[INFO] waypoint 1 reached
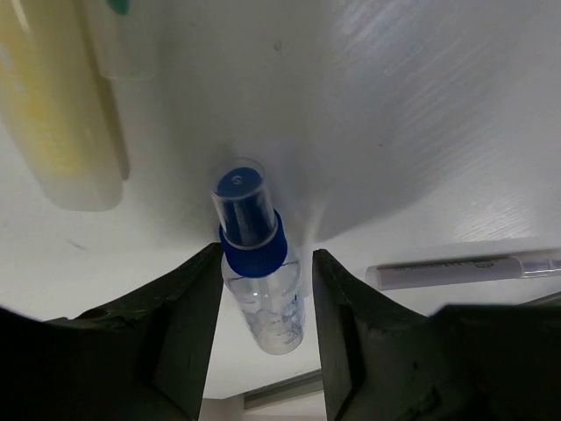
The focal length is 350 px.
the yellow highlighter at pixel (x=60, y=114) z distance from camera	8.3cm.
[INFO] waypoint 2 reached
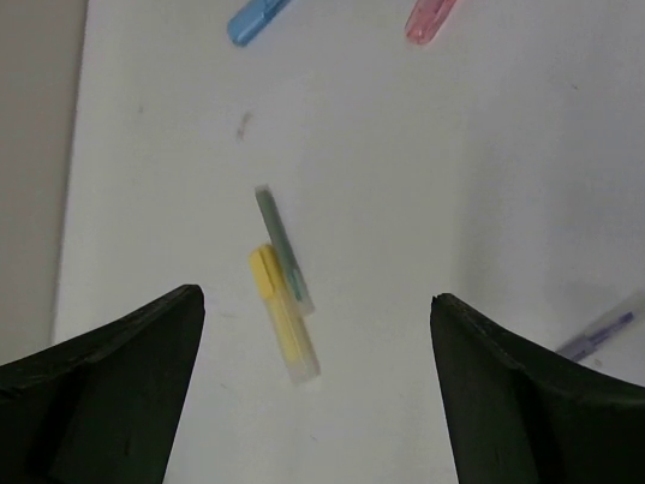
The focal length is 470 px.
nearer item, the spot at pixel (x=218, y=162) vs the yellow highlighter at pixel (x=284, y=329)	The yellow highlighter at pixel (x=284, y=329).
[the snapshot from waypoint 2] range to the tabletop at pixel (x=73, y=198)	60.1cm.
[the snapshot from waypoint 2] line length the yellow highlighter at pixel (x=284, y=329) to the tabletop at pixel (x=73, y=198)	38.2cm.
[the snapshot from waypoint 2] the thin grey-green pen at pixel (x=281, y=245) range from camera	39.3cm.
